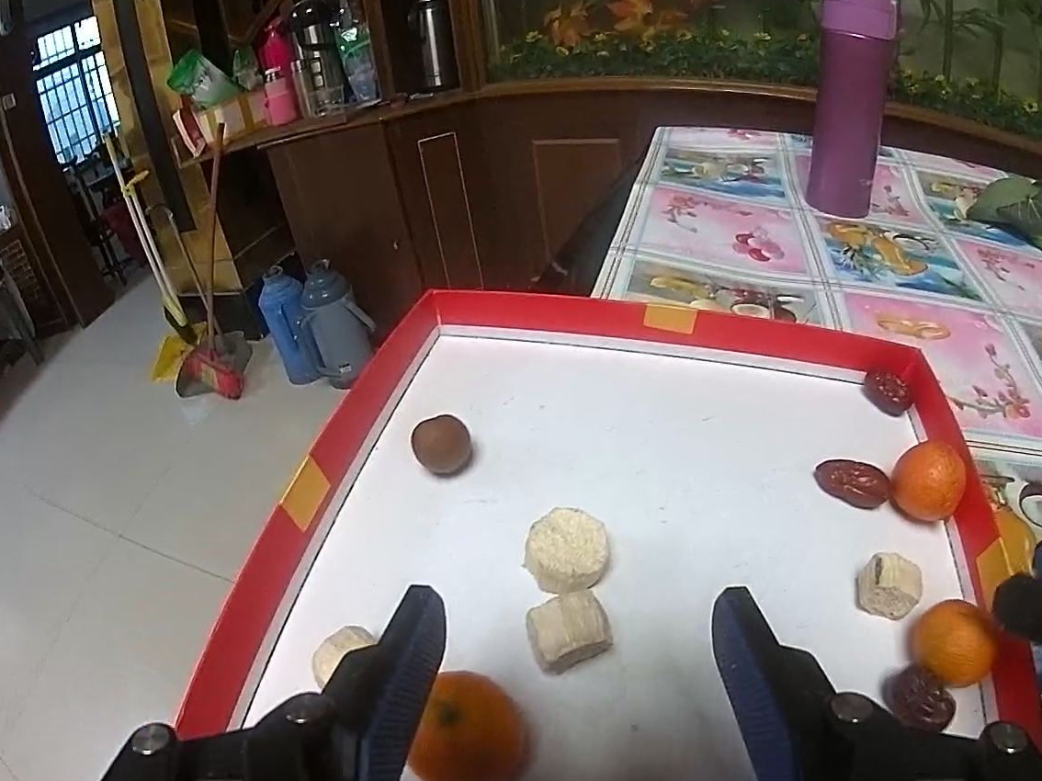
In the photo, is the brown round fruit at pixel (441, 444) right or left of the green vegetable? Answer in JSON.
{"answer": "left"}

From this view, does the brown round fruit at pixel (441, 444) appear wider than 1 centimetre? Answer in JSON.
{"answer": true}

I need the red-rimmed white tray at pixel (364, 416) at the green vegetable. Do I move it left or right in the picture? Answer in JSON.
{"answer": "right"}

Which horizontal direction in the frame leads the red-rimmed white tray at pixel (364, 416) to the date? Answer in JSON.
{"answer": "right"}

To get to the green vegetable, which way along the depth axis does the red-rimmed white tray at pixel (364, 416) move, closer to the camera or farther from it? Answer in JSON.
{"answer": "farther"}

